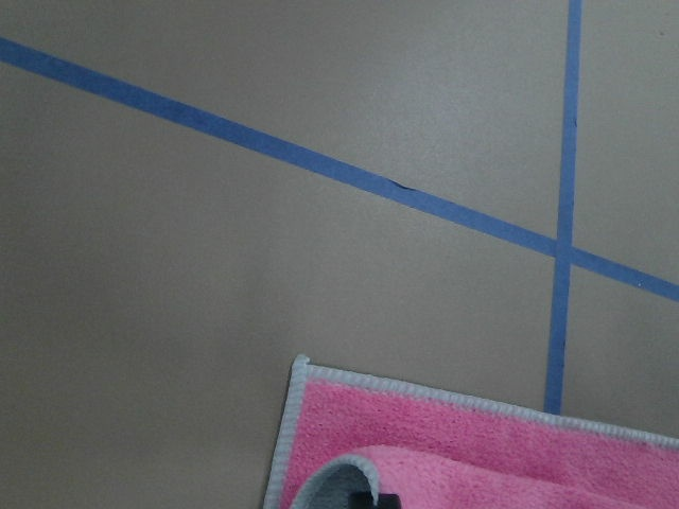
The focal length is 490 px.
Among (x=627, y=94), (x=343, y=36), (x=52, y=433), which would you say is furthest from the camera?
(x=627, y=94)

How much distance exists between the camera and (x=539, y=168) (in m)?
0.272

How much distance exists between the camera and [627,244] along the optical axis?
279 mm

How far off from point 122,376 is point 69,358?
0.020 metres

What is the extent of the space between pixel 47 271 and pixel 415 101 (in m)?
0.187

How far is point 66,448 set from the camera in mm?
173

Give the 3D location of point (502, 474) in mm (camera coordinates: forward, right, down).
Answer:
(211, 70, 94)

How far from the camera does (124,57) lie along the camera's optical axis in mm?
213

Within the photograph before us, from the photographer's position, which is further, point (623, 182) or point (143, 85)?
point (623, 182)

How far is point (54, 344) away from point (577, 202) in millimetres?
263

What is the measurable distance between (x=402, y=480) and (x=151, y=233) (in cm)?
13.6

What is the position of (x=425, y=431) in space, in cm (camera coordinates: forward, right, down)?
(21.0, 3.7, 7.5)

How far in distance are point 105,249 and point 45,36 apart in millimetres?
95

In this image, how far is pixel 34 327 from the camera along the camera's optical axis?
0.178m

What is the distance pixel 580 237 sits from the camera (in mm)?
269

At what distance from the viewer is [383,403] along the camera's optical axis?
208mm

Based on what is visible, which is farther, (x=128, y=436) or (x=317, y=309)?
(x=317, y=309)

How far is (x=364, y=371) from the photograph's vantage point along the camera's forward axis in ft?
0.695

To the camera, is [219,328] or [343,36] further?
[343,36]

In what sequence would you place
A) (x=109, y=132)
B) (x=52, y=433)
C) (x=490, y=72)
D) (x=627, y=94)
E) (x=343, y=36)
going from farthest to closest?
1. (x=627, y=94)
2. (x=490, y=72)
3. (x=343, y=36)
4. (x=109, y=132)
5. (x=52, y=433)

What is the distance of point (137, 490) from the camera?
176 mm

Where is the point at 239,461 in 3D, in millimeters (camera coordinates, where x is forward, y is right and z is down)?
(189, -38, 79)

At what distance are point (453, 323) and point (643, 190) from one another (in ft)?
0.522
